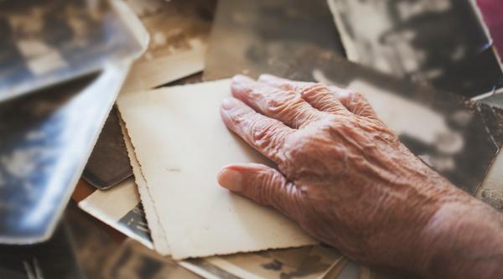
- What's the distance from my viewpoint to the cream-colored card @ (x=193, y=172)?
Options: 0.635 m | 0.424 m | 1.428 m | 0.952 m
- 0.424 m
